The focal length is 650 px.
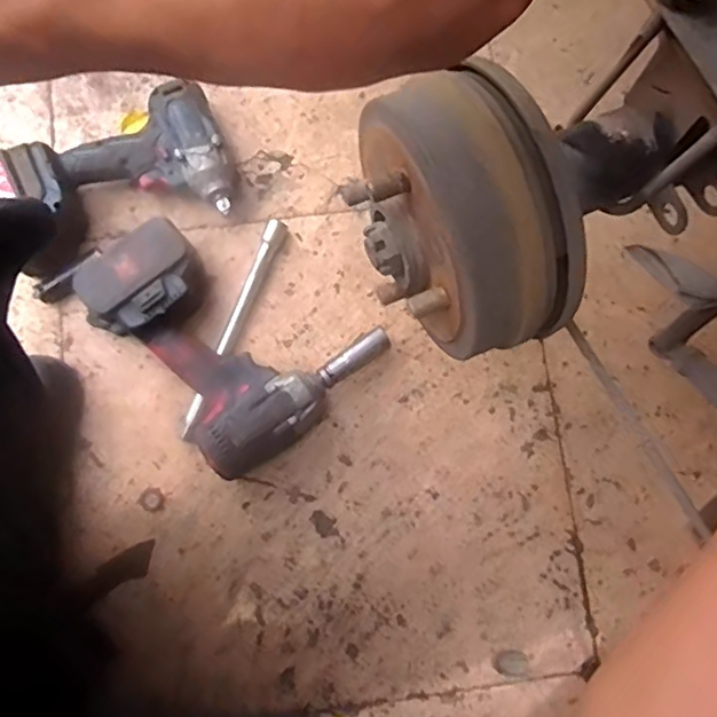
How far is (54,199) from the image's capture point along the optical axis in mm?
627

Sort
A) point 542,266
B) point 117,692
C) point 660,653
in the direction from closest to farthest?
point 660,653, point 542,266, point 117,692

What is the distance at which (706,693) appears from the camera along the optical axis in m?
0.221

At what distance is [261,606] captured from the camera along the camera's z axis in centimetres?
62.9

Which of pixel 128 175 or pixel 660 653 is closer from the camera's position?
pixel 660 653

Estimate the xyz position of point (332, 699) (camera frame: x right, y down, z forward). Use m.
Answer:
(-0.024, 0.324, 0.616)

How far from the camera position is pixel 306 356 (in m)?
0.675

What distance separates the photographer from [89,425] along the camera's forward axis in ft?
2.159

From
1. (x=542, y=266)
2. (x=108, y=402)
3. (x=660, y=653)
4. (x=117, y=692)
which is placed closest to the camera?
(x=660, y=653)

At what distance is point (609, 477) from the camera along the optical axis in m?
0.655

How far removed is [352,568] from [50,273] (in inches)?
17.33

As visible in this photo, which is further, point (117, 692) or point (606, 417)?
point (606, 417)

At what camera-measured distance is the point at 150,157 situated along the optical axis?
2.180 ft

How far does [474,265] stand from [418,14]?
0.175 metres

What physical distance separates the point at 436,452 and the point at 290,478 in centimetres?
15.0

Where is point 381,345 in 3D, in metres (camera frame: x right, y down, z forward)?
(0.023, -0.013, 0.644)

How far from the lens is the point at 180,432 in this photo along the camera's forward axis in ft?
2.159

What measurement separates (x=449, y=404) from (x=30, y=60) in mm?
538

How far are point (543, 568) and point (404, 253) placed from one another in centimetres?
40.6

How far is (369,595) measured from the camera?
633mm

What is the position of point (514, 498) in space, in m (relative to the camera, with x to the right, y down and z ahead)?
(0.157, 0.141, 0.652)

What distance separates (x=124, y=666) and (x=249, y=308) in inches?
14.28

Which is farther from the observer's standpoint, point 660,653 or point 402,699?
point 402,699
